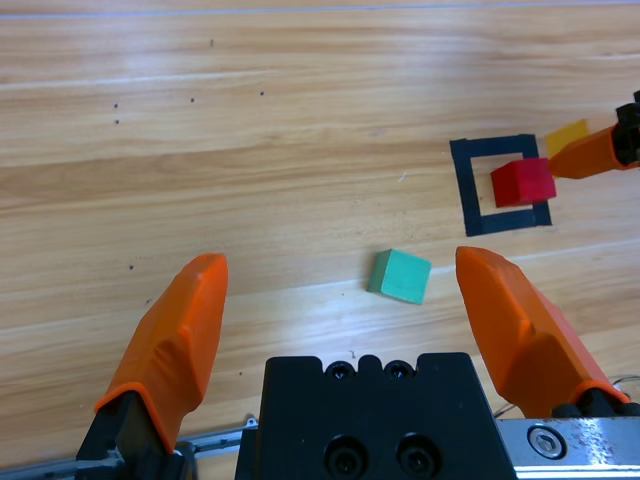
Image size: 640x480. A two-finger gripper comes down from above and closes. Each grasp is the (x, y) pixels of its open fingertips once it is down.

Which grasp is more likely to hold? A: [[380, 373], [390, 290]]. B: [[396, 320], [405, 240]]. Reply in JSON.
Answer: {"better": "B", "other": "finger_hits_object"}

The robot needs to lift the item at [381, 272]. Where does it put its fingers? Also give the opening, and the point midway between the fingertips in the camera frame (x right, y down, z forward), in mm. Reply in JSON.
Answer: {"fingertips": [[368, 246], [424, 304]], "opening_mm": 77, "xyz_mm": [74, 31, 376]}

